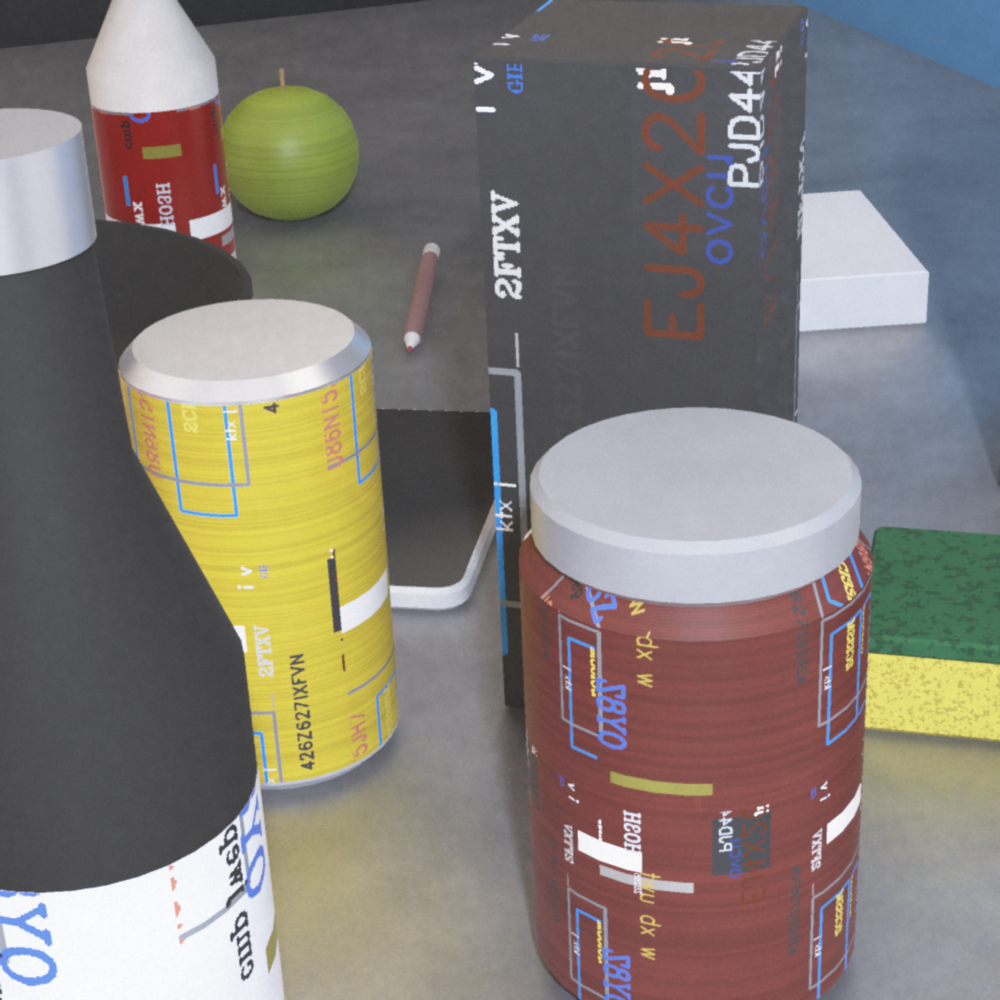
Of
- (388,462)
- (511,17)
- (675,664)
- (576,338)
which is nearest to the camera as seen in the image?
(675,664)

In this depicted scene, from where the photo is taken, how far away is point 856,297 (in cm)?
82.6

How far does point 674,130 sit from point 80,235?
0.224 meters

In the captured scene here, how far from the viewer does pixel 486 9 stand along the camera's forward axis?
142.3 cm

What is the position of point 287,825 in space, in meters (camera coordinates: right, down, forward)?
(-0.057, 0.087, 0.527)

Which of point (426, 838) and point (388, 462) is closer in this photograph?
point (426, 838)

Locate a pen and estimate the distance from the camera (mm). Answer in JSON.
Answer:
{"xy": [421, 296], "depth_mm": 869}

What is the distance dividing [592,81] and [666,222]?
0.130ft

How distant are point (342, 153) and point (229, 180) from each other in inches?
2.30

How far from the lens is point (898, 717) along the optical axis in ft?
1.808

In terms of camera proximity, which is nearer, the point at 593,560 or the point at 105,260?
the point at 593,560

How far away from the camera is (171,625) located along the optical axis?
0.315 m

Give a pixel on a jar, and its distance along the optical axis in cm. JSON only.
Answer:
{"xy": [695, 706], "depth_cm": 40.2}

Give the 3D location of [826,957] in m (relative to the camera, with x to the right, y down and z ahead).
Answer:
(0.074, 0.103, 0.445)

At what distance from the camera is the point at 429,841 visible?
0.518 meters

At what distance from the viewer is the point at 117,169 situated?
2.864 ft

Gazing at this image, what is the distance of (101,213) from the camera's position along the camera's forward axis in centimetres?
102.3

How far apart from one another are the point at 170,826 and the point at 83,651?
34mm

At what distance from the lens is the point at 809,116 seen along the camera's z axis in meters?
1.132
